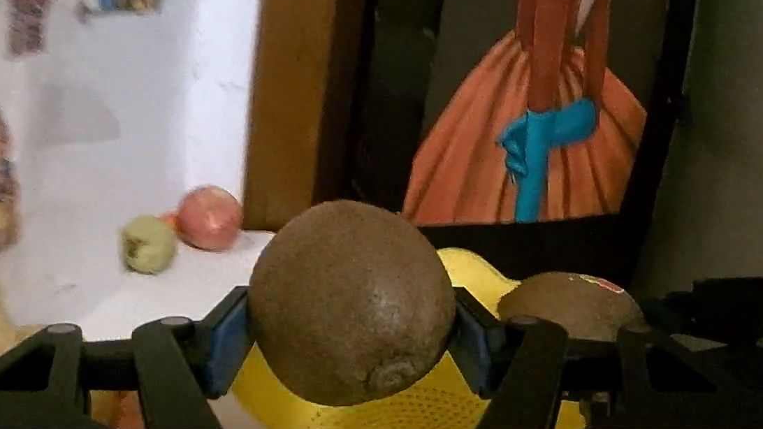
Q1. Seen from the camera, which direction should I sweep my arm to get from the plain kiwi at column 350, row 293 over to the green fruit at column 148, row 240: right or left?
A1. Left

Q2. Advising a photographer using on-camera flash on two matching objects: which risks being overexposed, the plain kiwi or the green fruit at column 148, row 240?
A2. The plain kiwi

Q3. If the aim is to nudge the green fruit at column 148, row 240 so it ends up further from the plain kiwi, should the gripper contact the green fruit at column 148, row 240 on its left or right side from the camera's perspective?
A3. Right

